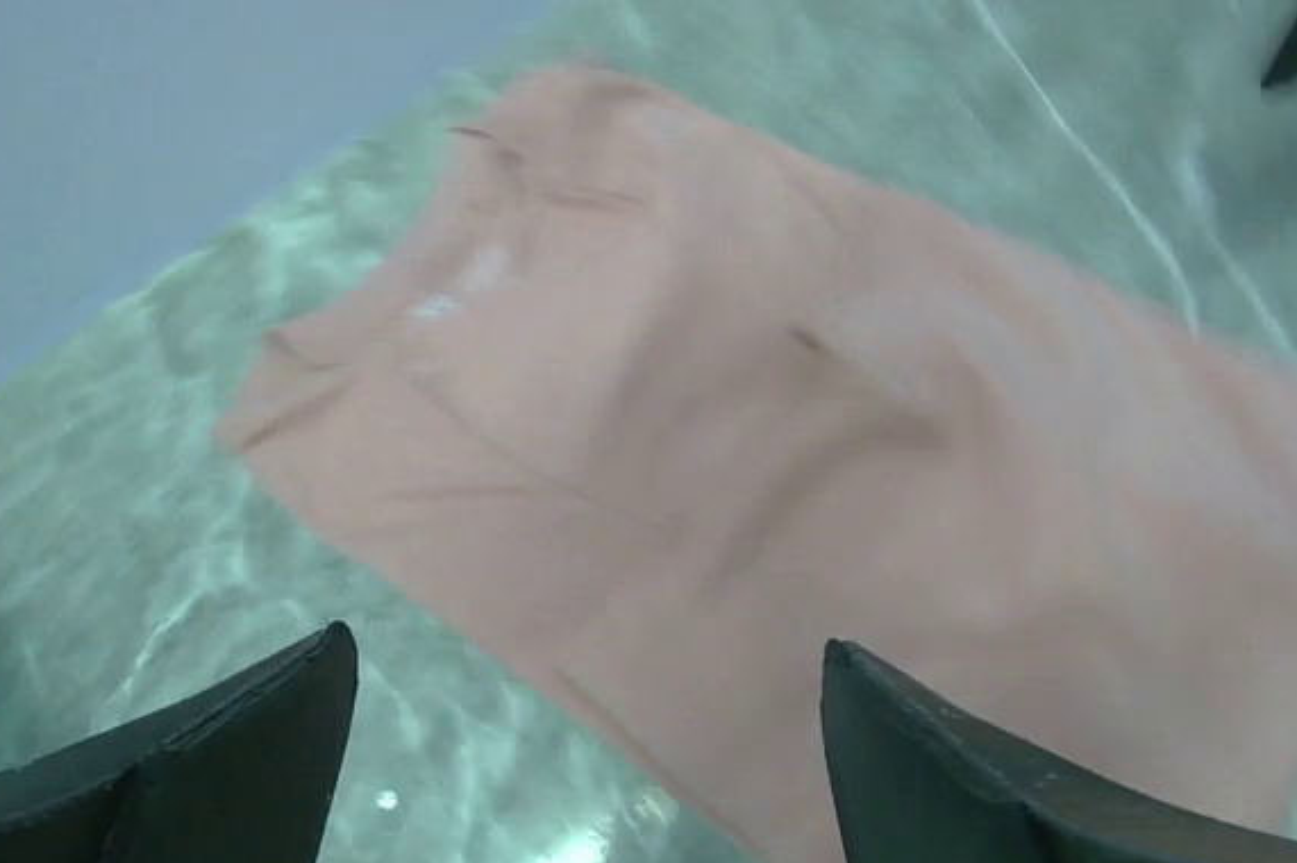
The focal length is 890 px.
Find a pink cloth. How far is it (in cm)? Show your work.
Position in the image: (687, 407)
Edge pixels: (678, 796), (950, 213)
Span in the image = sqrt((950 - 678)^2 + (796 - 213)^2) = 643 px
Actual span: about 26.5 cm
Depth = focal length * actual span / span in the image = 890 * 26.5 / 643 = 36.7 cm
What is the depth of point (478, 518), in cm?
36.1
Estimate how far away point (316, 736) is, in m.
0.131
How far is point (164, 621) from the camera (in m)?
0.366
